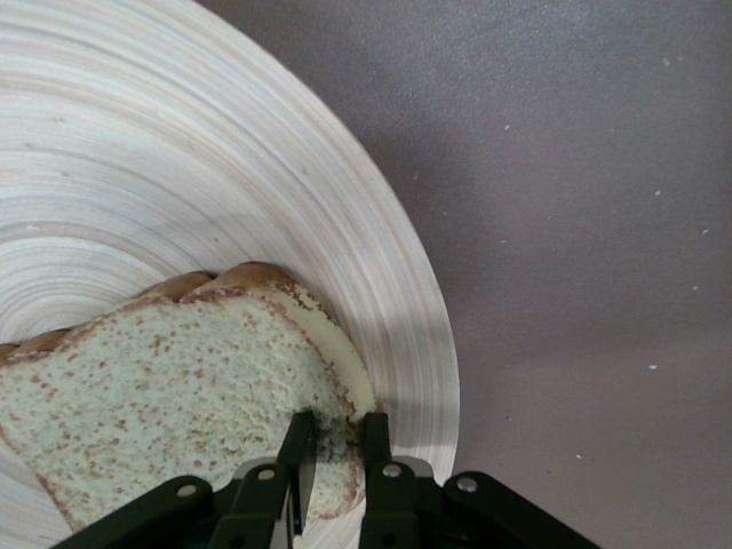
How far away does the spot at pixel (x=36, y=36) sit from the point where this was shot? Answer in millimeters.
124 millimeters.

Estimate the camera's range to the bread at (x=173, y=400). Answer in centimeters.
15.3 centimeters.

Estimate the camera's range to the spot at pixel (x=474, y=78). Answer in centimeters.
15.7 centimeters.

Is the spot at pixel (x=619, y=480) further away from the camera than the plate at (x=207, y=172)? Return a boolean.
True

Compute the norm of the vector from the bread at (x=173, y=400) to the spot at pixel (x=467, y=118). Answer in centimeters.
14.5 centimeters.

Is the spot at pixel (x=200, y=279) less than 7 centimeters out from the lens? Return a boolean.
False

